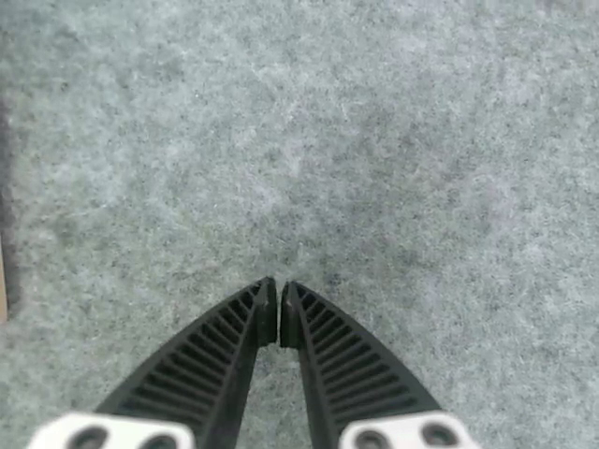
The distance between the lens and the surface at 380,158 is 18.4 cm.
From where the picture was taken, the surface at 538,404 is about 16.7 cm away.
The distance separating the surface at 533,50 and the surface at 483,207 is roughly 9.0 cm.
Between the surface at 533,50 and the surface at 188,412, the nearer to the camera turns out to be the surface at 188,412.
The direct distance between the surface at 336,184 and the surface at 188,412 works out to 11.4 cm.
The surface at 155,385 sits 9.0 cm from the camera.
In this image, the depth of the surface at 483,207 is roughly 18.6 cm.
The surface at 336,184 is at a depth of 17.7 cm.
